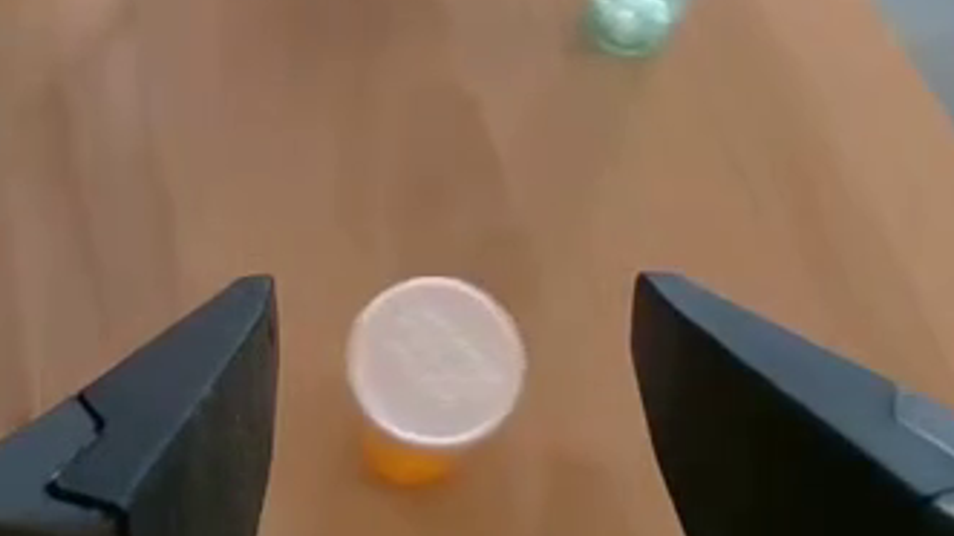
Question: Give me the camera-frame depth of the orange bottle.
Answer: Around 5.6 inches.

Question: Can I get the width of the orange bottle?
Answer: Around 1.1 inches.

